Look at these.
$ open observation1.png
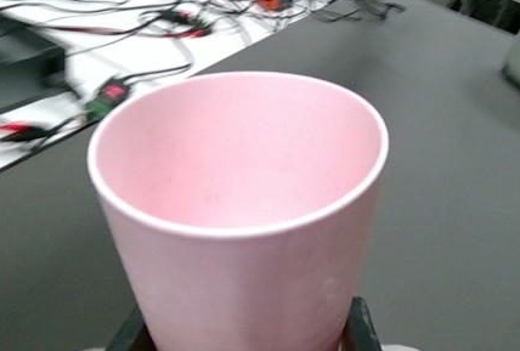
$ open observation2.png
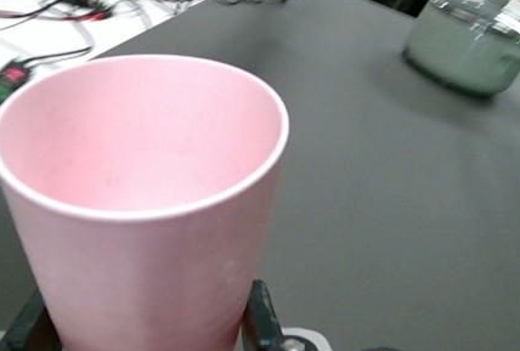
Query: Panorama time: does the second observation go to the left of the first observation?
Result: no
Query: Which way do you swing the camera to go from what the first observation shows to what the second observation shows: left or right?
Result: right
